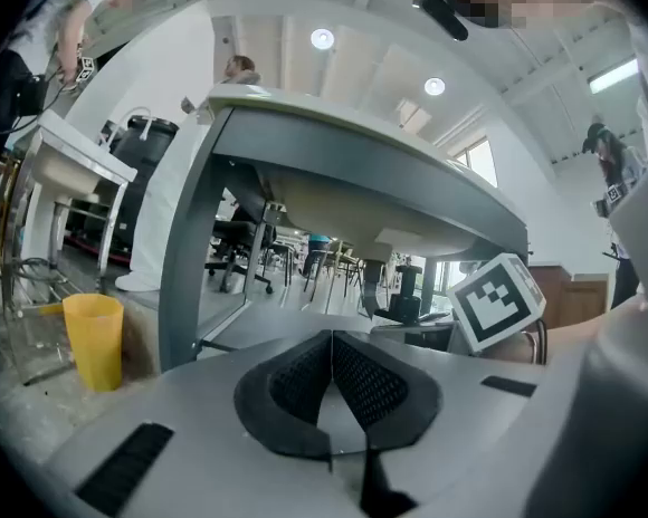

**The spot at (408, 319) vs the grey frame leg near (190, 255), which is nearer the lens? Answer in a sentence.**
Of the spot at (408, 319) and the grey frame leg near (190, 255), the lower depth value goes to the grey frame leg near (190, 255).

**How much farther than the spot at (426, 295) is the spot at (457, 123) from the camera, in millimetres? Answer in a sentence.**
Relative to the camera, the spot at (457, 123) is deeper than the spot at (426, 295) by 2389 millimeters.

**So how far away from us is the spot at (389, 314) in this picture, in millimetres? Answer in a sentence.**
The range from the camera to the spot at (389, 314) is 224 millimeters.

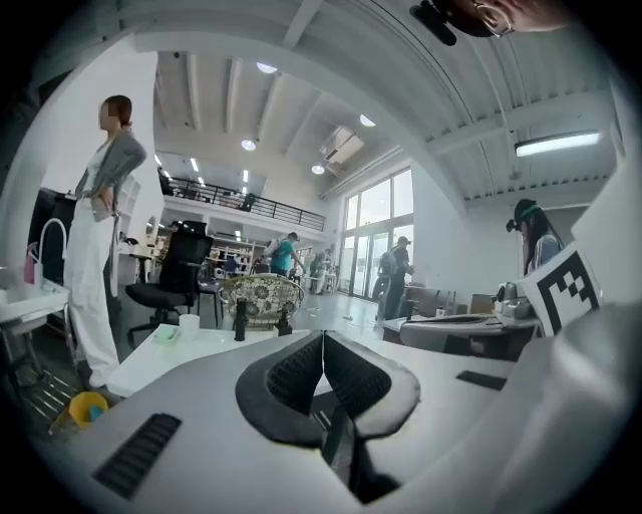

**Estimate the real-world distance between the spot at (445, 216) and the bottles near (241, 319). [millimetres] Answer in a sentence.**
Going straight from the spot at (445, 216) to the bottles near (241, 319) covers 3939 millimeters.

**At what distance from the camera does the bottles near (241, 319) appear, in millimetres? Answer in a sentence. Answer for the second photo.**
Judging by eye, the bottles near (241, 319) are 547 millimeters from the camera.

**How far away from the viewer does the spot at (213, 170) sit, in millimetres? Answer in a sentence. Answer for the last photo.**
The image puts the spot at (213, 170) at a depth of 4344 millimeters.

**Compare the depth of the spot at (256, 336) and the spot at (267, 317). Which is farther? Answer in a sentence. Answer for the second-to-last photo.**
Between the spot at (256, 336) and the spot at (267, 317), the object deeper in the scene is the spot at (267, 317).

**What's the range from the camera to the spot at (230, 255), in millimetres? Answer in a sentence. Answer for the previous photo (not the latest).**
From where the picture was taken, the spot at (230, 255) is about 1227 millimeters away.

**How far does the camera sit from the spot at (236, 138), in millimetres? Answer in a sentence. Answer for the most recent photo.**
The image puts the spot at (236, 138) at a depth of 4192 millimeters.

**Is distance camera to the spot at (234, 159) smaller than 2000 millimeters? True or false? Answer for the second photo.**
False

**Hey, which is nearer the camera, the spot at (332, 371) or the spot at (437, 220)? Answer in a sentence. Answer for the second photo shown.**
From the camera's viewpoint, the closer of the spot at (332, 371) and the spot at (437, 220) is the spot at (332, 371).

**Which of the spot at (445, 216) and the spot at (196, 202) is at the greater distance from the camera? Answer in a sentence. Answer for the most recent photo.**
Given the spot at (445, 216) and the spot at (196, 202), the farther one from the lens is the spot at (196, 202).

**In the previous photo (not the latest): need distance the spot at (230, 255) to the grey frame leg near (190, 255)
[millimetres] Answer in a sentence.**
Going straight from the spot at (230, 255) to the grey frame leg near (190, 255) covers 1205 millimeters.

